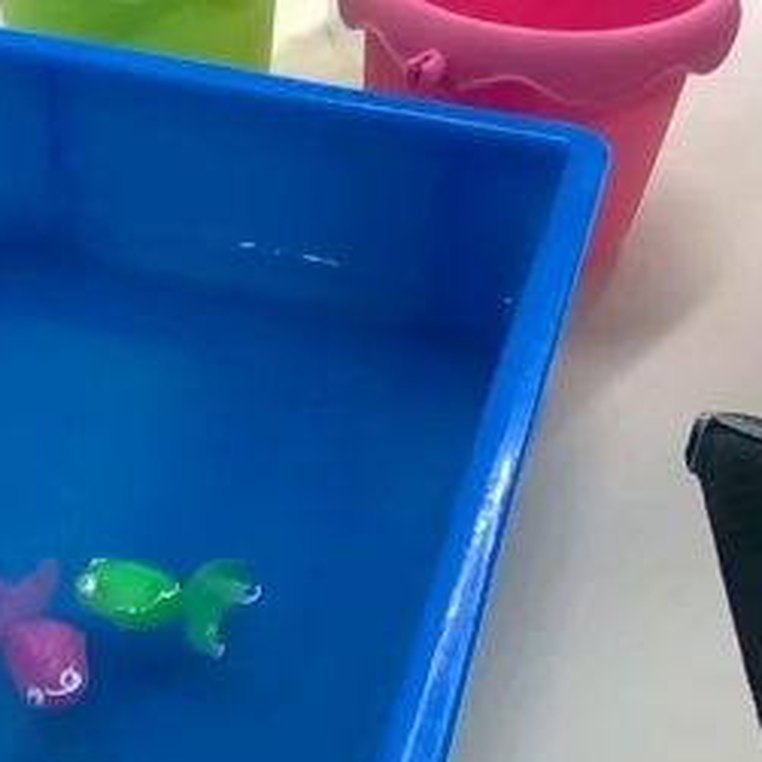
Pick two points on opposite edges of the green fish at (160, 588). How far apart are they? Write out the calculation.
Real size ≈ 3.3 cm
Endpoints: (88, 565), (226, 609)
Size in the image = sqrt((226 - 88)^2 + (609 - 565)^2) = 145 px
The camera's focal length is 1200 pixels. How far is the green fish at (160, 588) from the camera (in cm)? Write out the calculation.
Distance = focal length * real size / size in the image = 1200 * 3.3 / 145 = 27.3 cm
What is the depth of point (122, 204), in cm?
35.6
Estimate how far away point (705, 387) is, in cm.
35.1
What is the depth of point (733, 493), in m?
0.096
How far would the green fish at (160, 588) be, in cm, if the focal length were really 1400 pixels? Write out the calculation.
Distance = focal length * real size / size in the image = 1400 * 3.3 / 145 = 31.9 cm
